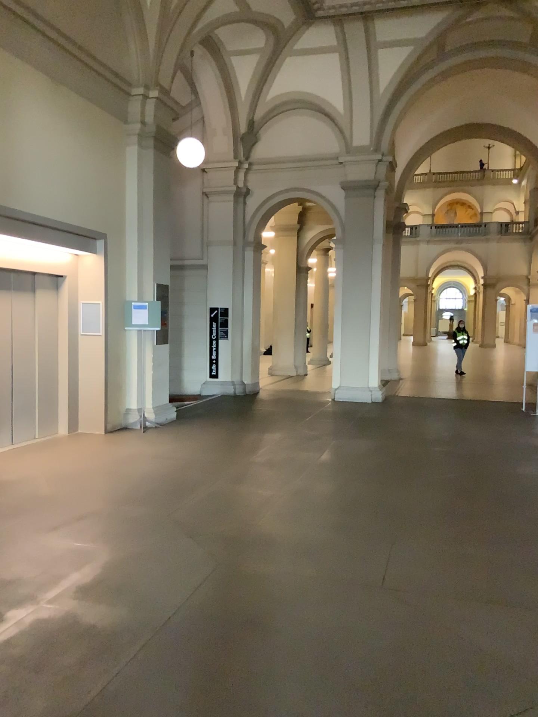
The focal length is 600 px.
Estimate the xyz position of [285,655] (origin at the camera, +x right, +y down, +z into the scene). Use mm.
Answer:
(83, 1416, 2766)

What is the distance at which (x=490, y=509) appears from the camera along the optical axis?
482 cm

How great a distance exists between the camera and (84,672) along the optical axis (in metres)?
2.60

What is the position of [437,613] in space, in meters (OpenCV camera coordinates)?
(0.91, 1.41, 3.19)

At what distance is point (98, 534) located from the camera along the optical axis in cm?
415

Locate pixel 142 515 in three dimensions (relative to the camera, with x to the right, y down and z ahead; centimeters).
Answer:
(-95, 126, 455)

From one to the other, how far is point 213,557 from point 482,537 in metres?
1.93

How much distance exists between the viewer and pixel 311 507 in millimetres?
4852

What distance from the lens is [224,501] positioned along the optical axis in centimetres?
493

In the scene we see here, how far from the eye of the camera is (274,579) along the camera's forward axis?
3.54 meters

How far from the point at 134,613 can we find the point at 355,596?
121cm

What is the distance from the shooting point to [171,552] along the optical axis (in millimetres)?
3916

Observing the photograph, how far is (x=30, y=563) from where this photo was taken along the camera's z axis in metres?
3.69

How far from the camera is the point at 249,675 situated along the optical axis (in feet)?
8.58
